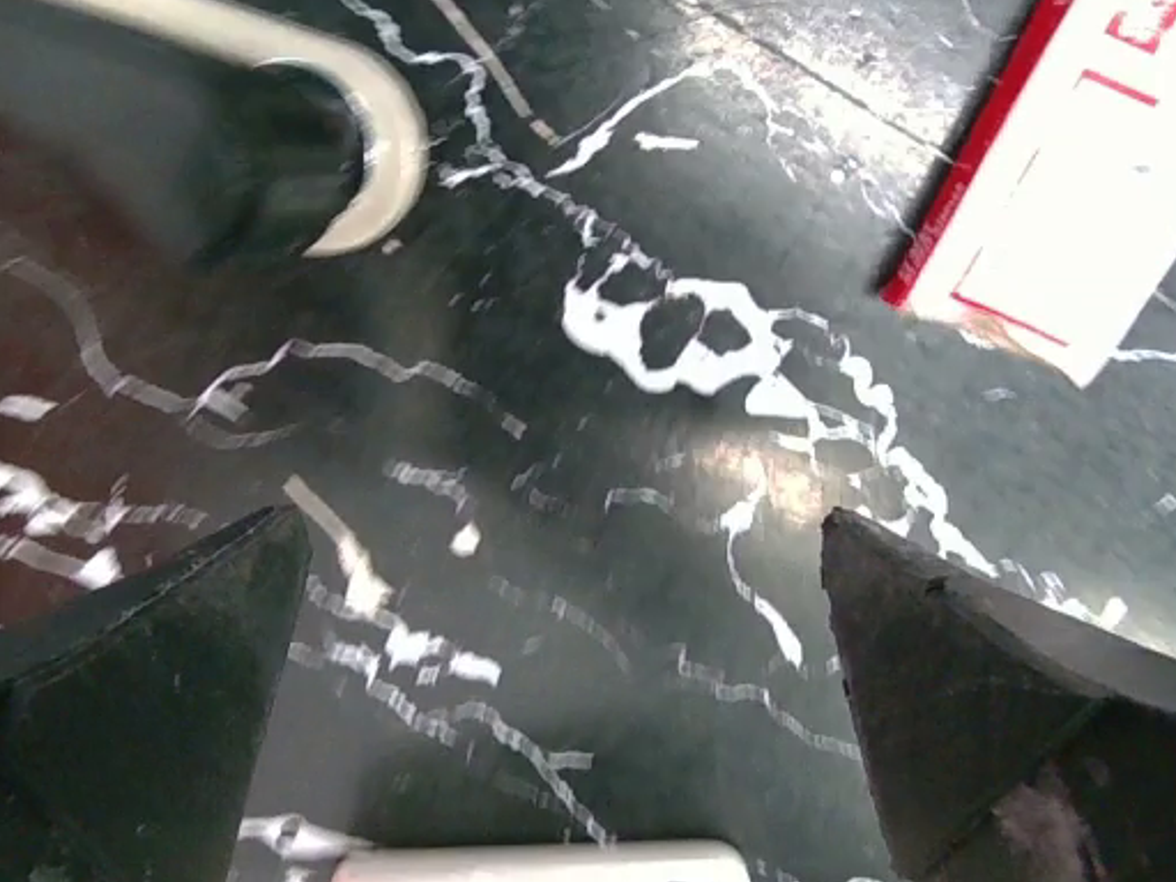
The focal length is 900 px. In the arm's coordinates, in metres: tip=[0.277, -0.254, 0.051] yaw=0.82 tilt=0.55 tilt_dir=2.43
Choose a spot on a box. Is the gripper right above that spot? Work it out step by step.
Box: pixel (1156, 51)
Where the gripper would land: (564, 448)
Gap right in the image ≈ 0.097 m
Gap up in the image ≈ 0.077 m
Image right, in the arm's axes = (cos(yaw), sin(yaw)) = (cos(0.82), sin(0.82)) = (0.682, 0.731)
Image up, in the arm's axes = (-sin(yaw), cos(yaw)) = (-0.731, 0.682)
Move = gap right × image right + gap up × image up = 0.097 × (0.682, 0.731) + 0.077 × (-0.731, 0.682) = (0.010, 0.123) m
Target = tip + move = (0.277, -0.254) + (0.010, 0.123) = (0.287, -0.131) m
Distance to move = √(0.010² + 0.123²) = 0.123 m
Lined up (within 0.02 m)? 0.123 ≥ 0.02, so no
